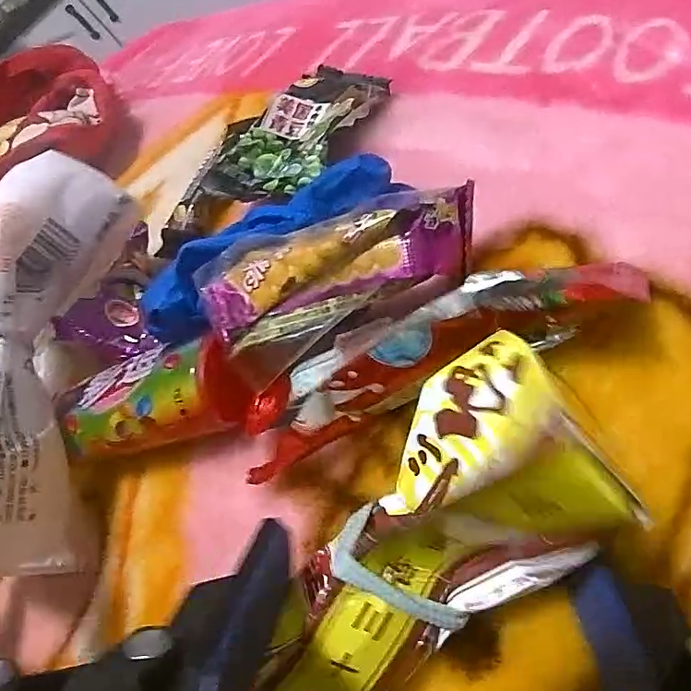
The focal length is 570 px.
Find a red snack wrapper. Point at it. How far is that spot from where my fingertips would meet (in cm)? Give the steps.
Where the fingertips would meet: at (434, 549), depth ≈ 12.9 cm
Red snack wrapper: at (375, 367), depth ≈ 13.5 cm
Forward = object depth - fingertip depth = 13.5 - 12.9 = 0.6 cm
Right of the fingertips ≈ -1.4 cm
Down from the fingertips ≈ -4.3 cm
Total distance = √(forward² + right² + down²) = √(0.6² + (-1.4)² + (-4.3)²) = 4.6 cm
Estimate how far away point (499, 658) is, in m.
0.110
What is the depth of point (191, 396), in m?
0.147
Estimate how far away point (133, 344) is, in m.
0.179
